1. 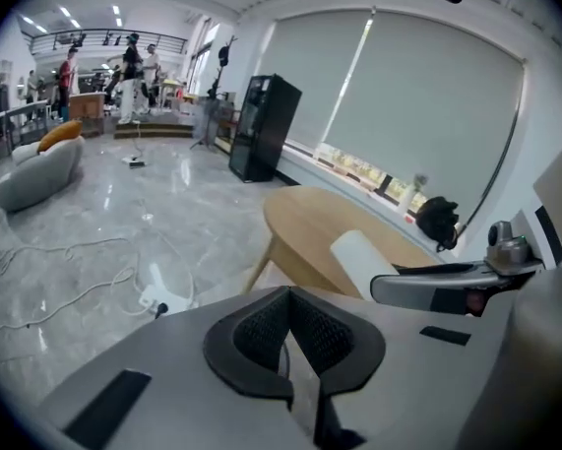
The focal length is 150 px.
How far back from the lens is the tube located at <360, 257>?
approximately 5.7 inches
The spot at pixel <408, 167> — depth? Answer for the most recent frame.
approximately 40.9 inches
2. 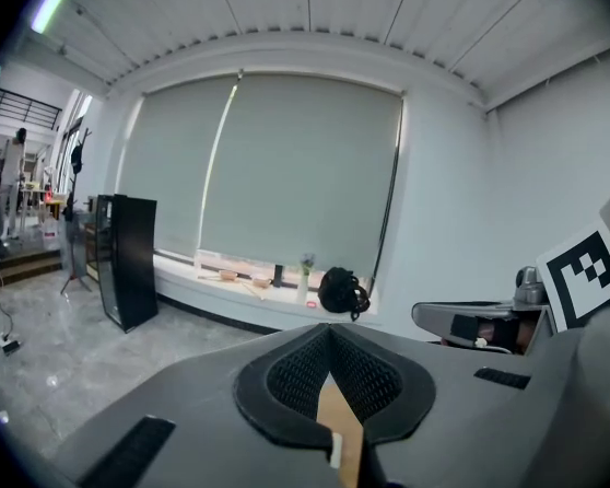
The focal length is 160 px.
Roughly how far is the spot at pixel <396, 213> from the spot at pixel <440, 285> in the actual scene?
approximately 31.2 inches
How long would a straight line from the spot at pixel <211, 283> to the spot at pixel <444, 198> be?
approximately 84.8 inches
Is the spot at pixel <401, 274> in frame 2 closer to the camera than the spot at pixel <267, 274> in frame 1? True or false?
false
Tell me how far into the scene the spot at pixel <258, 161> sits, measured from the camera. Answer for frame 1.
approximately 54.6 inches
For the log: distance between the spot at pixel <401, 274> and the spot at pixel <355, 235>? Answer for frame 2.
approximately 20.3 inches
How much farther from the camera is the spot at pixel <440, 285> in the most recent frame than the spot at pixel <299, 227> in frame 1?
34.1 inches
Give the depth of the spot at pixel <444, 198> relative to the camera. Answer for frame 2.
approximately 42.9 inches
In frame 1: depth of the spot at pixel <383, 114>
approximately 39.9 inches
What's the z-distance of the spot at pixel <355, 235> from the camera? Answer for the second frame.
approximately 55.0 inches
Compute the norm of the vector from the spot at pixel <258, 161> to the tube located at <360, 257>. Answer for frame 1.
approximately 56.7 inches
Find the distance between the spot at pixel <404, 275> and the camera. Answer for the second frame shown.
approximately 47.4 inches
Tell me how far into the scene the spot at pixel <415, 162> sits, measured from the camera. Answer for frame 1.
approximately 38.6 inches
